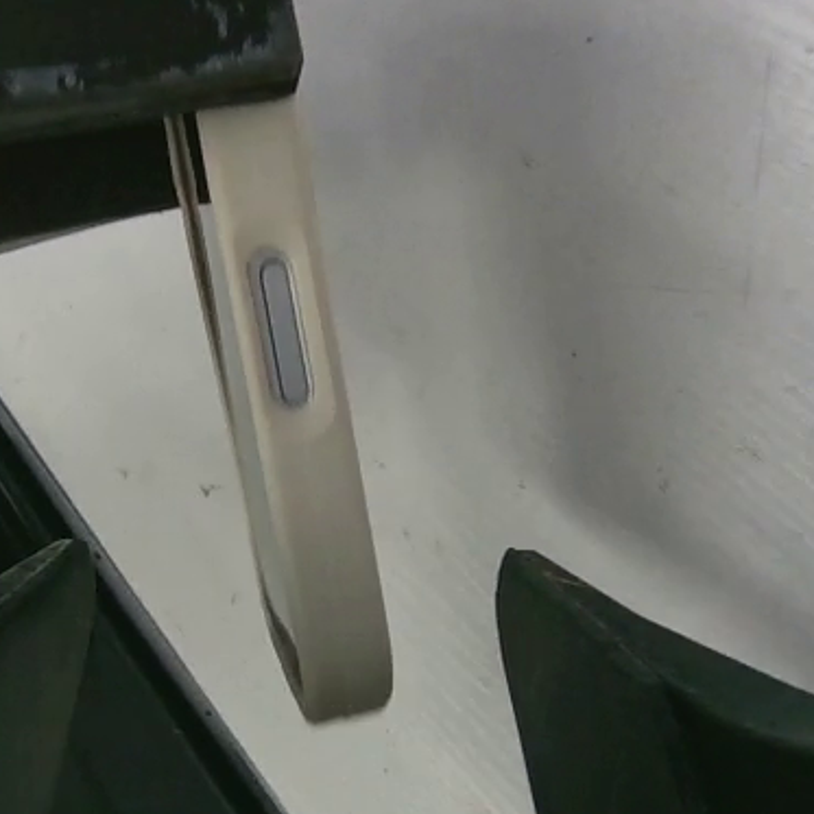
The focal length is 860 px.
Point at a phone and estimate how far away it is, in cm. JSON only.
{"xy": [265, 304], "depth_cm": 10.1}
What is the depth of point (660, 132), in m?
0.185
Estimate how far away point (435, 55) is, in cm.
22.2
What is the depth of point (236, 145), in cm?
9.9
